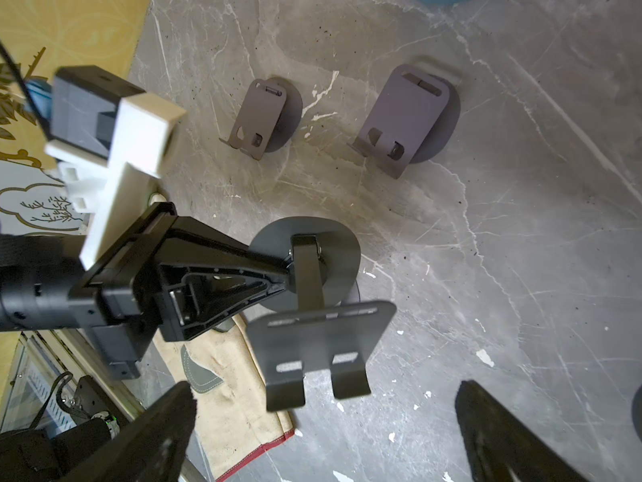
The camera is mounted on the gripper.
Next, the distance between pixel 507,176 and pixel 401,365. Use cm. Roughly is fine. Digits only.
19

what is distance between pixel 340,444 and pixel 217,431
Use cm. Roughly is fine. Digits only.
16

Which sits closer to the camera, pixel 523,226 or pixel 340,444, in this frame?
pixel 523,226

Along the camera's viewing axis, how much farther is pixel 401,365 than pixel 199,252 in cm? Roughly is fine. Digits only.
11

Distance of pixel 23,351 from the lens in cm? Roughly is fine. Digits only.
52

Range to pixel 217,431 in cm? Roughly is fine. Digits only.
33

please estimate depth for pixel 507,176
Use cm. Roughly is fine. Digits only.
24

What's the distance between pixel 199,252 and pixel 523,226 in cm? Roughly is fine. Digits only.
25

